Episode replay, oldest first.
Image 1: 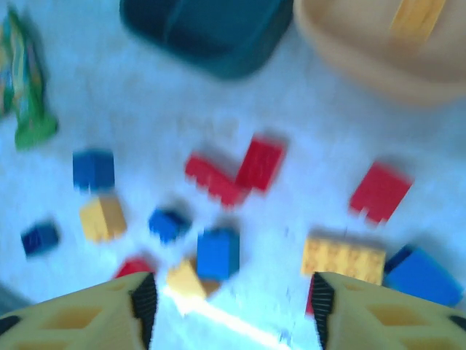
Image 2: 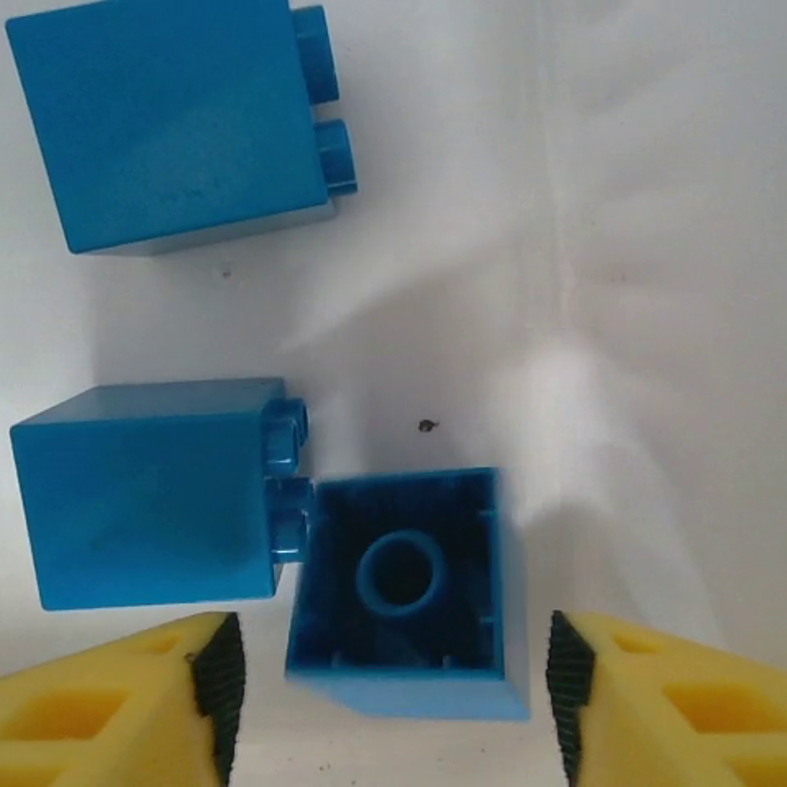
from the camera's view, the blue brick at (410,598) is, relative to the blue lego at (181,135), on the right.
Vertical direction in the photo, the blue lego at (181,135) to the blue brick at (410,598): down.
